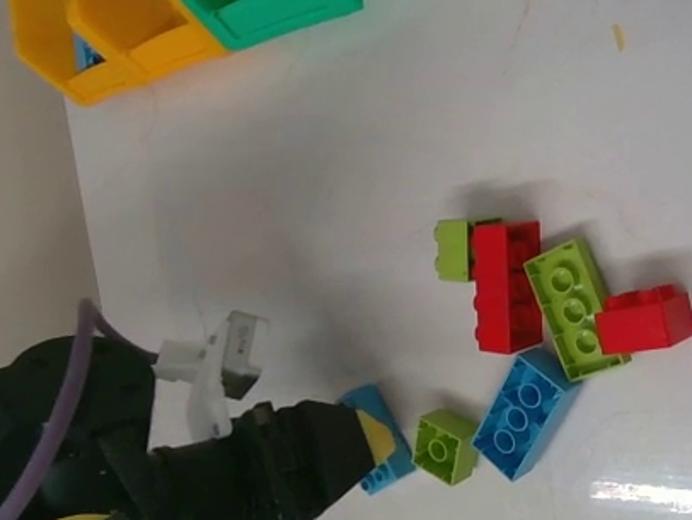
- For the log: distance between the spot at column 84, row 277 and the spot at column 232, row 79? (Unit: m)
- 0.402m
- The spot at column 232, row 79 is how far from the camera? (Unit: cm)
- 51.8cm
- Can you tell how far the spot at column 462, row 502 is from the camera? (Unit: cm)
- 39.4cm
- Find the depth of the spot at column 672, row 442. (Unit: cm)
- 29.5cm
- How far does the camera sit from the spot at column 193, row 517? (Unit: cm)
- 32.8cm
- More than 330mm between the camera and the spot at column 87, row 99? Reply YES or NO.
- YES
